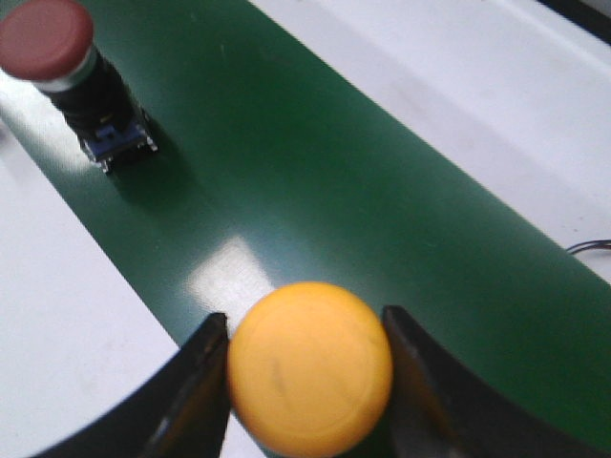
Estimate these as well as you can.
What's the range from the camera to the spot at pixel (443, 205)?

21.4 centimetres

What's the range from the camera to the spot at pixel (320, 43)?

34.7 centimetres

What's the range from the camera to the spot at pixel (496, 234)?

20.5 centimetres

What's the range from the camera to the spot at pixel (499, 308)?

19.4 centimetres

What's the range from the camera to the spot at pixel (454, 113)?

31.2 centimetres

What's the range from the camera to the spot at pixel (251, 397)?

9.7 centimetres

